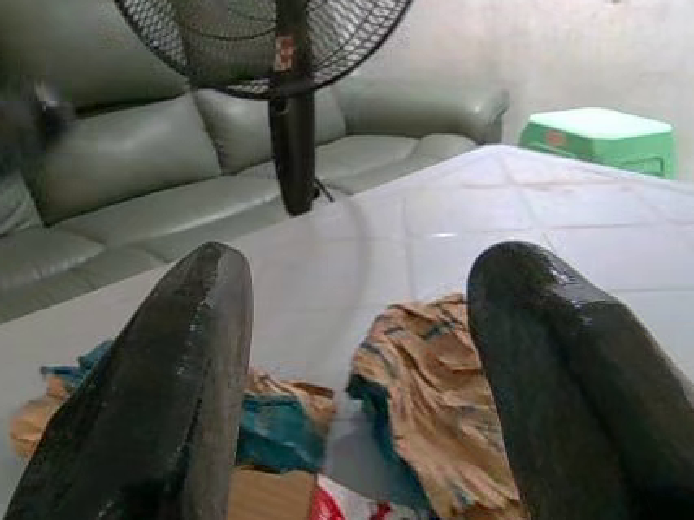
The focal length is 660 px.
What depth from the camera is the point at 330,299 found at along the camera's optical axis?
1.403 ft

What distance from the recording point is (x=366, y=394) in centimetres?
29.0

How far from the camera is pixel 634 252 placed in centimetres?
50.4

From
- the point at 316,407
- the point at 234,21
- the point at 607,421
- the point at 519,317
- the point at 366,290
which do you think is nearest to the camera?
the point at 607,421

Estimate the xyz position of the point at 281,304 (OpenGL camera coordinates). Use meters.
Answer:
(-0.042, -0.029, -0.423)

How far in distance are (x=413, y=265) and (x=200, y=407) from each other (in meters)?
0.420

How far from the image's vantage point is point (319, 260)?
1.596 ft

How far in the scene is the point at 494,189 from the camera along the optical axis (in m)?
0.646

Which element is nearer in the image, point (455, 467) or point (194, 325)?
point (194, 325)

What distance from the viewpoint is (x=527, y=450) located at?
0.083 metres

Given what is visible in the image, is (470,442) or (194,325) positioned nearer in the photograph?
(194,325)

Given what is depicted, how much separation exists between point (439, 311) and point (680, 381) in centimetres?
26.6

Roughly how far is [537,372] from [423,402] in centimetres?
20.3

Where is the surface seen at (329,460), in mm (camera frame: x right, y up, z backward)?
(-8, -84, -280)

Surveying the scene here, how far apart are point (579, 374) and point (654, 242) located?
499mm

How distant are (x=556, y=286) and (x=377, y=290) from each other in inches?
14.08

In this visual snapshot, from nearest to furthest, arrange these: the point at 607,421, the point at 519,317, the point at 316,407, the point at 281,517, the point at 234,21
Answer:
the point at 607,421 < the point at 519,317 < the point at 281,517 < the point at 316,407 < the point at 234,21

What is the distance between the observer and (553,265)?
0.297 feet

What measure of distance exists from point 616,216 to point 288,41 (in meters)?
0.429

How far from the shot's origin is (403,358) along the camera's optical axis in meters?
0.301

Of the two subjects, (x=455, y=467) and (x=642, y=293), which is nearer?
(x=455, y=467)

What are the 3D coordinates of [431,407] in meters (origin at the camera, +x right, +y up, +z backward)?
(0.034, -0.059, -0.272)

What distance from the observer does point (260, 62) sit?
79.1 centimetres
